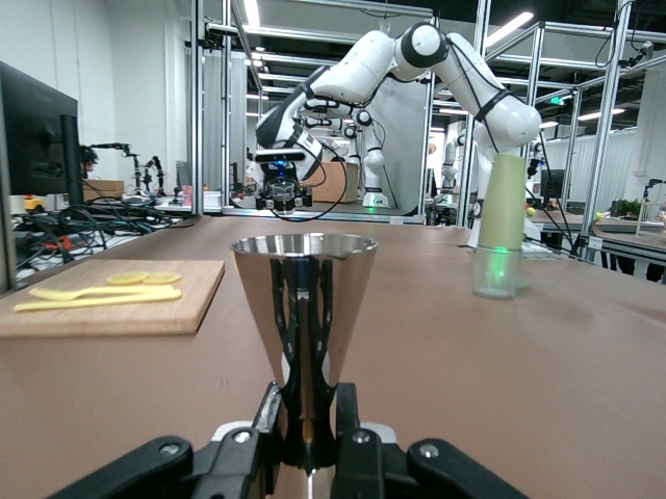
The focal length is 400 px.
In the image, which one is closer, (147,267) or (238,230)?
(147,267)

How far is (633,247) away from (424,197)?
3.553 ft

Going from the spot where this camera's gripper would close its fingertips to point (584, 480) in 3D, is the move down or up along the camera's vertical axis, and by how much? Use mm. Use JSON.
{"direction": "down", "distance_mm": 79}

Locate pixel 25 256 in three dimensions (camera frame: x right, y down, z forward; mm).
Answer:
(-569, 4, 730)

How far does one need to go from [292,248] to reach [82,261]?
783 mm

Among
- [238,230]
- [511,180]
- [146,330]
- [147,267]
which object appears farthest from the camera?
[238,230]

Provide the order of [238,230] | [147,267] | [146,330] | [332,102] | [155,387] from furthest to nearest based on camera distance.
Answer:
[238,230] → [332,102] → [147,267] → [146,330] → [155,387]

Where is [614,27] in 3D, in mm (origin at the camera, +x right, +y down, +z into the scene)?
(1204, -983, 1736)

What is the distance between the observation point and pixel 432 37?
86.2 centimetres

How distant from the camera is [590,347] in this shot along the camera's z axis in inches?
18.40

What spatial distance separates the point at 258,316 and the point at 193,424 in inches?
8.14

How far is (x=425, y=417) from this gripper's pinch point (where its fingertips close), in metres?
0.178

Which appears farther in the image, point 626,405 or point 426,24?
point 426,24

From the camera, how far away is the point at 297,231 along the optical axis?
1.397m

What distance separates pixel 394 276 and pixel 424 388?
44.7 cm

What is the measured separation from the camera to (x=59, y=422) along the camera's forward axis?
280 millimetres

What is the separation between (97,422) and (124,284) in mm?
311

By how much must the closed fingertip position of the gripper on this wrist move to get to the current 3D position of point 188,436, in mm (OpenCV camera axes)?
(-91, 62, 109)

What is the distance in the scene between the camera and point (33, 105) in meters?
1.084

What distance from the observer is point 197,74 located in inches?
64.82

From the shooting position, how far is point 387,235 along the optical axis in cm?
143.3

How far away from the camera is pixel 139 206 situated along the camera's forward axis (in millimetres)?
1559

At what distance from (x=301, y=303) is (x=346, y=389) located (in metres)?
0.058

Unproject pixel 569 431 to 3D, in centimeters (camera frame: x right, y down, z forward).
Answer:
(17.5, 13.4, 30.0)

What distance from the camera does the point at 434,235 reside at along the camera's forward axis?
59.18 inches

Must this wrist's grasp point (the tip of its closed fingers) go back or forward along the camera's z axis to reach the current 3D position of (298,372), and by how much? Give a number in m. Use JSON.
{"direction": "back", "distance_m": 0.040}
